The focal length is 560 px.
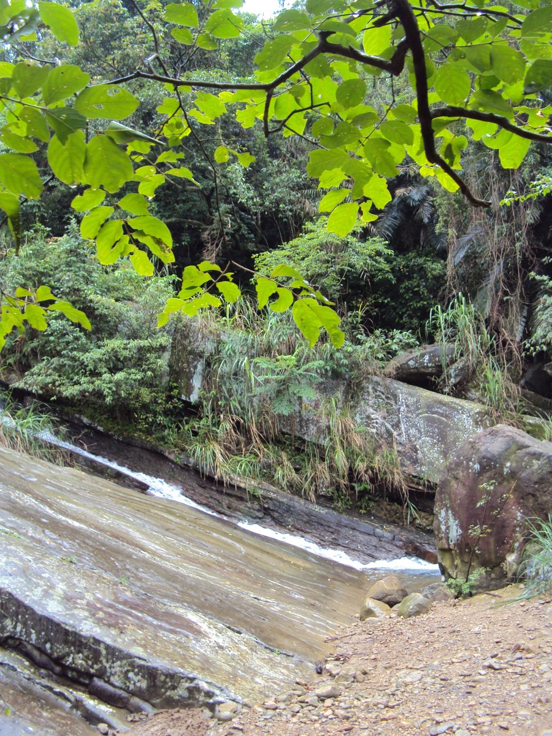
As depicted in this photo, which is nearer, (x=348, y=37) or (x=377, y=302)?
(x=348, y=37)

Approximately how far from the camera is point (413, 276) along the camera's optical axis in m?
11.2

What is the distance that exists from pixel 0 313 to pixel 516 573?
13.1 ft

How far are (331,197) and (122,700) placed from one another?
7.13 ft

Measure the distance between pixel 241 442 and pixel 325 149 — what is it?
718 cm

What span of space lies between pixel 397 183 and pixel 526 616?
10.4 metres

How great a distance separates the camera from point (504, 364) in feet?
29.7

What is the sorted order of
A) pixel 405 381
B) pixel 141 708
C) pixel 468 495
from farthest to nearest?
pixel 405 381 > pixel 468 495 > pixel 141 708

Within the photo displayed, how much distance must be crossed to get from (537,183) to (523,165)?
2.85m

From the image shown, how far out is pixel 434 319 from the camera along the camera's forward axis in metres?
10.8

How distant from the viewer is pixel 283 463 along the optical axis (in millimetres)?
7992

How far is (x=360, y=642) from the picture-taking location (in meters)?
3.71

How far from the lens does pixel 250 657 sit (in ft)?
9.44

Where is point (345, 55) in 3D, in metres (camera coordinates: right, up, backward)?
(0.13, 0.58, -1.04)

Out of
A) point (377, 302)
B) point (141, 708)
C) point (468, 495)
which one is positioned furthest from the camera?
point (377, 302)

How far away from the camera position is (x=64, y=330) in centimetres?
803

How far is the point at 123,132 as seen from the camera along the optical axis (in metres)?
0.91

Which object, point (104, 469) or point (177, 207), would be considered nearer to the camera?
point (104, 469)

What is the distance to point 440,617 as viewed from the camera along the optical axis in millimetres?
3822

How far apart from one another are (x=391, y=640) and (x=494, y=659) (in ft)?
3.41

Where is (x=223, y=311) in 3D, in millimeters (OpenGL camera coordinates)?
(-984, 1064, -10523)

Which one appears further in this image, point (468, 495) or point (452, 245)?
point (452, 245)

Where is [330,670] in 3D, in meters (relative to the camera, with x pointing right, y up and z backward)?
(0.30, -1.65, -3.07)
